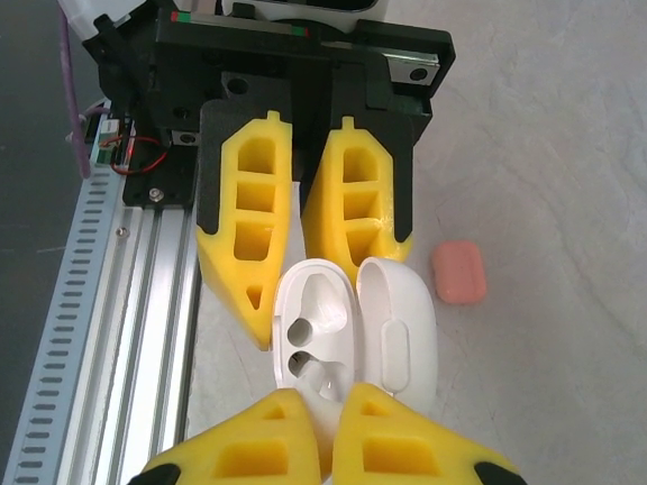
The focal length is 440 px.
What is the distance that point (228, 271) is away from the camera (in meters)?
0.12

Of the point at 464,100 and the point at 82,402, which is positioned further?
the point at 464,100

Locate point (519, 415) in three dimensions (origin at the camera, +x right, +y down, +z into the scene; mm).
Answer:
(164, 145, 365)

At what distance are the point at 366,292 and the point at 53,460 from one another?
360 mm

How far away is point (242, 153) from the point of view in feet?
0.40

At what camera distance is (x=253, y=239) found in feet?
0.41

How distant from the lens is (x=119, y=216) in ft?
1.43

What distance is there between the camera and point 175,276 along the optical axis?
1.350 ft

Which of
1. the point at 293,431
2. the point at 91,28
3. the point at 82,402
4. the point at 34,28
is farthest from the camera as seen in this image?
the point at 34,28

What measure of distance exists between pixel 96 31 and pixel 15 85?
0.25 meters

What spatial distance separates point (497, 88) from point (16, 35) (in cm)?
59.0

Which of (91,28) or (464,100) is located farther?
(464,100)

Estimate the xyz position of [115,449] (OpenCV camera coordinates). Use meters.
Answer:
(-0.168, 0.167, 0.347)

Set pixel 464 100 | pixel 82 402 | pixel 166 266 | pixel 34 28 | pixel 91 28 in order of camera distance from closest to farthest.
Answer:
pixel 91 28, pixel 82 402, pixel 166 266, pixel 464 100, pixel 34 28

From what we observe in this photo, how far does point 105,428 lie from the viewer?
353mm

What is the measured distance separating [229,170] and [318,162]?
34 millimetres

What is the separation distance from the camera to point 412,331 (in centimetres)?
10.3

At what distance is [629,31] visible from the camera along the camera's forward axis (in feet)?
1.86

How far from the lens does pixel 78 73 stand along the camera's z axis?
20.71 inches

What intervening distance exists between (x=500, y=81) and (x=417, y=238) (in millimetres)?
238

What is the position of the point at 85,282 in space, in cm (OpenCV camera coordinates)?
(-22.2, 3.7, 40.7)

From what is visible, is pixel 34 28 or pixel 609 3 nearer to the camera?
pixel 34 28
